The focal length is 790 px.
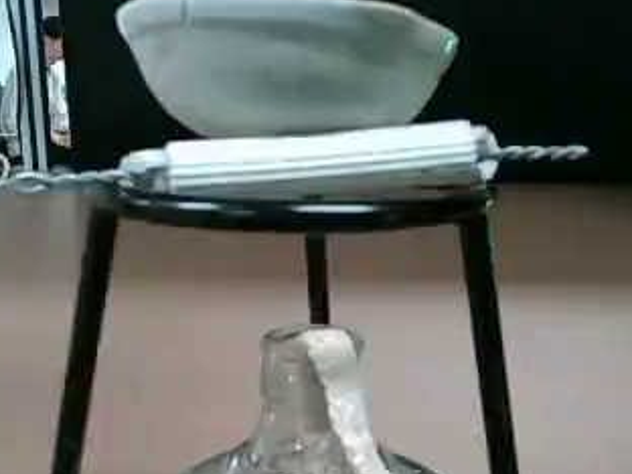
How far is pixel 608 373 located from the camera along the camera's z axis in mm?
418

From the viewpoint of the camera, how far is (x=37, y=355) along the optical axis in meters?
0.438

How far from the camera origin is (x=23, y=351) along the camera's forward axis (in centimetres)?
44.5

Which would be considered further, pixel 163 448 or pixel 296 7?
pixel 163 448

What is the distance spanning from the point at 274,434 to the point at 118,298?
428 millimetres

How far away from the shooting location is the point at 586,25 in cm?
129.8

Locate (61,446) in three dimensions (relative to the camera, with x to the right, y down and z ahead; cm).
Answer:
(-4.8, 4.0, 14.6)

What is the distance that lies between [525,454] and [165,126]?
3.652ft

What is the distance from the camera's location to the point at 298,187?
0.131m

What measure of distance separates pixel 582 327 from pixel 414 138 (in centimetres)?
40.7

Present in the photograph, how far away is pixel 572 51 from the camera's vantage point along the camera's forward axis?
1309mm

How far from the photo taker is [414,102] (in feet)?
0.471

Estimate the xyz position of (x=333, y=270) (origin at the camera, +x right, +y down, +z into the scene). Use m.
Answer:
(0.015, 0.029, 0.659)

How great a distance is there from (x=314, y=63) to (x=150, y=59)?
29mm

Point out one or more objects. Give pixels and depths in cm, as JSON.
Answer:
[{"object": "tripod", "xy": [77, 424], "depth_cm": 14.6}, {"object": "crucible", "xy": [288, 57], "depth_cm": 12.8}, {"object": "triangle", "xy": [312, 156], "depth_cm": 13.2}]

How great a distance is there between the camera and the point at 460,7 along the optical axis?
129.4cm

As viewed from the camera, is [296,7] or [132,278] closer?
[296,7]

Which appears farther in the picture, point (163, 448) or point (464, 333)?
point (464, 333)
